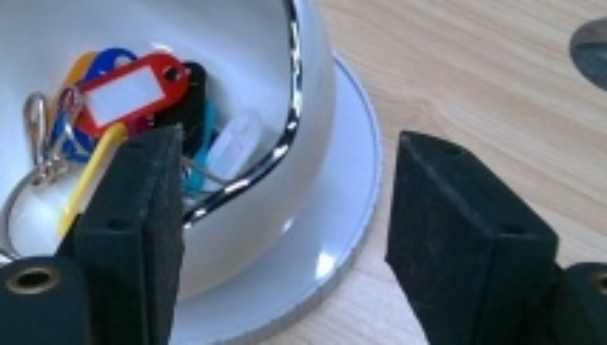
| distance from camera to the bowl at (x=21, y=58) | 22.5 centimetres |
| farthest of the point at (x=21, y=132) and the point at (x=488, y=109) | the point at (x=488, y=109) |
| the red tag at (x=126, y=95) depth | 23.0 centimetres |
| the point at (x=66, y=129) depth (from camera) | 22.3 centimetres |
| the point at (x=132, y=255) distance from lens | 7.4 centimetres |
| depth at the point at (x=89, y=126) | 22.6 centimetres |
